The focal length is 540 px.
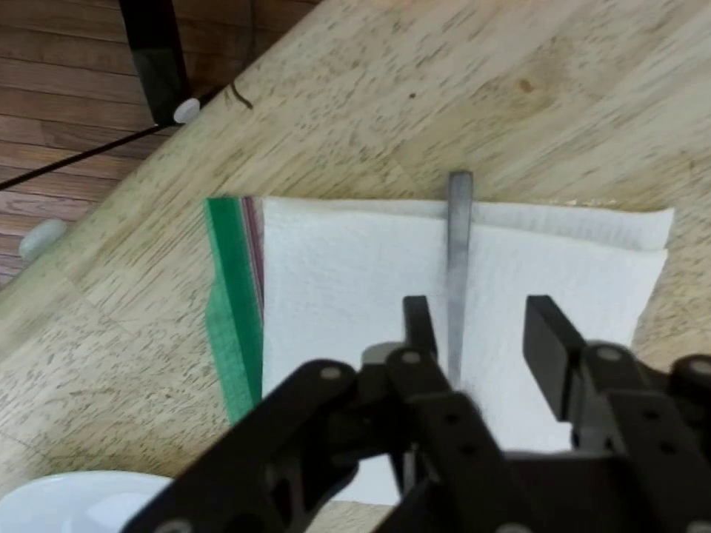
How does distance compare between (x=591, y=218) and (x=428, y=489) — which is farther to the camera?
(x=591, y=218)

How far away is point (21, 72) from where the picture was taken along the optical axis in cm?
112.7

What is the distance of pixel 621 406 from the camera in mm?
97

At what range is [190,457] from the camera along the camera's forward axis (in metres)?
0.275

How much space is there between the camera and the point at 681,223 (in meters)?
0.190

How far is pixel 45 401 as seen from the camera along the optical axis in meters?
0.260

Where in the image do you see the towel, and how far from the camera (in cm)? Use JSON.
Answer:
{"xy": [340, 296], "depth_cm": 21.0}

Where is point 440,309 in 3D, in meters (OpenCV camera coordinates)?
(0.033, 0.017, 0.211)

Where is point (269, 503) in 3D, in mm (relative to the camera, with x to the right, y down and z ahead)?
(-14, 38, 87)

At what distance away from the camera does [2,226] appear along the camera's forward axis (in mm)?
1298

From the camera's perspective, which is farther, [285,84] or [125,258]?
[125,258]

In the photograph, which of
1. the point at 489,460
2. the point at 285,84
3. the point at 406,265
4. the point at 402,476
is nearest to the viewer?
the point at 489,460

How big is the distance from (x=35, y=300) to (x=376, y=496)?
18.1 cm

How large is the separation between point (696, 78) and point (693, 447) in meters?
0.127

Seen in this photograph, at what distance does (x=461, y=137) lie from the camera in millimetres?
179

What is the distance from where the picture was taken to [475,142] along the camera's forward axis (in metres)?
0.180

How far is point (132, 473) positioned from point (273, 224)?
0.151m

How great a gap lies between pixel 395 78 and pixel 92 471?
22.6cm
